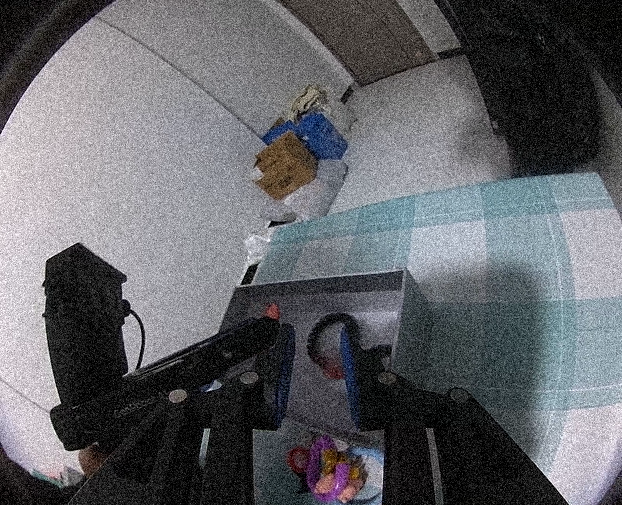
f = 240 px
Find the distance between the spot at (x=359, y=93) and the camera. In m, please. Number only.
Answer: 1.790
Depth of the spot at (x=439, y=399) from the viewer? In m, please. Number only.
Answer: 0.066
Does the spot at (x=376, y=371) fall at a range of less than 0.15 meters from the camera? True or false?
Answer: true
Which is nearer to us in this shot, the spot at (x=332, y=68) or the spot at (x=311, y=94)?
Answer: spot at (x=311, y=94)
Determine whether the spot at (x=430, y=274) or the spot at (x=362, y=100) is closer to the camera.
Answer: spot at (x=430, y=274)
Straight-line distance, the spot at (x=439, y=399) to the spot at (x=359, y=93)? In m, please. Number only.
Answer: 2.453
